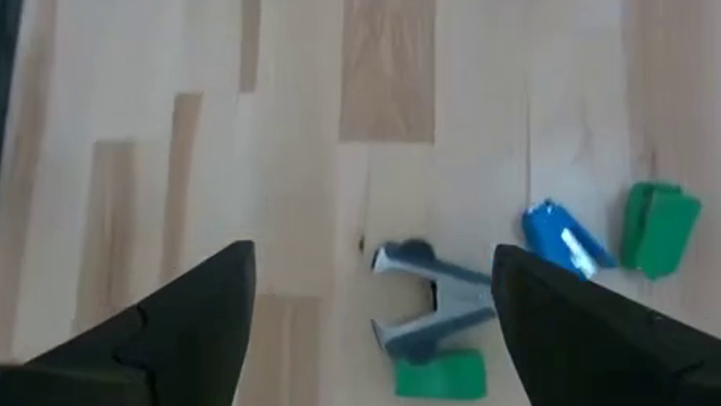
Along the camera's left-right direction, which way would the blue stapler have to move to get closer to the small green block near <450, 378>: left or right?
Left
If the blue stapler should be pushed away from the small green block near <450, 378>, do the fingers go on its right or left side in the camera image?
Left
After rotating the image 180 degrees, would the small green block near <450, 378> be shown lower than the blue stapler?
No
